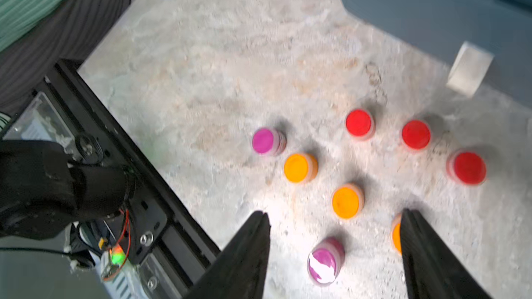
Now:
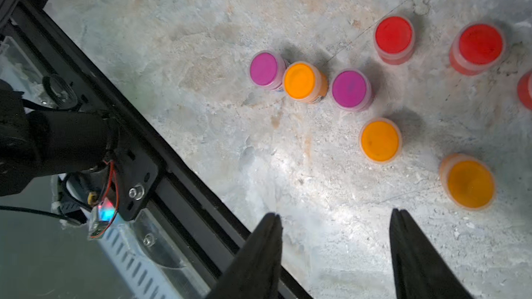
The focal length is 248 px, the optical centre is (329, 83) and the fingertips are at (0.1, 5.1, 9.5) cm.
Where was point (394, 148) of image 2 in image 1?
[356, 208]
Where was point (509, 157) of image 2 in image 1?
[441, 216]
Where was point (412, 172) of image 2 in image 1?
[372, 227]
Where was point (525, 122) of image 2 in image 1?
[452, 190]
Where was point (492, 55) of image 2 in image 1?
[425, 141]
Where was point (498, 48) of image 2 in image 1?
[427, 139]
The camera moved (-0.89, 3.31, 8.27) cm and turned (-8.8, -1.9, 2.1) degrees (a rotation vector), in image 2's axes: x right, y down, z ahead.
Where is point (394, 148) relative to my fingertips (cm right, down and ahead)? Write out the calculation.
In image 1: (356, 208)
Lens distortion: small
With the camera's turn undone = (356, 208) rotated by (8.8, 1.9, -2.1) degrees = (366, 163)
Disparity in x = 366 - 394 = -28 px
Pixels from centre = 366 - 329 = 37 px
Depth = (focal length · move right - pixels from centre · move ahead) / disparity = (248 · (-0.89) - 37 · 8.27) / (-28) = (-220.72 - 305.99) / (-28) = -526.71 / (-28) = 18.8 cm
Right of the camera ≈ 4.9 cm
Down from the camera ≈ 4.6 cm
From the fingertips = (right, down, depth) - fingertips = (4.9, 4.6, 18.8) - (0.1, 5.1, 9.5) = (4.8, -0.5, 9.3) cm
Between the fingers? no
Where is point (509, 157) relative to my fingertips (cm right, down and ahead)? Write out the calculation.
In image 1: (441, 216)
Lens distortion: small
With the camera's turn undone = (441, 216) rotated by (8.8, 1.9, -2.1) degrees = (447, 168)
Disparity in x = 447 - 509 = -62 px
Pixels from centre = 447 - 329 = 118 px
Depth = (focal length · move right - pixels from centre · move ahead) / disparity = (248 · (-0.89) - 118 · 8.27) / (-62) = (-220.72 - 975.86) / (-62) = -1196.58 / (-62) = 19.3 cm
Right of the camera ≈ 13.9 cm
Down from the camera ≈ 5.4 cm
From the fingertips = (right, down, depth) - fingertips = (13.9, 5.4, 19.3) - (0.1, 5.1, 9.5) = (13.8, 0.3, 9.8) cm
Between the fingers? no
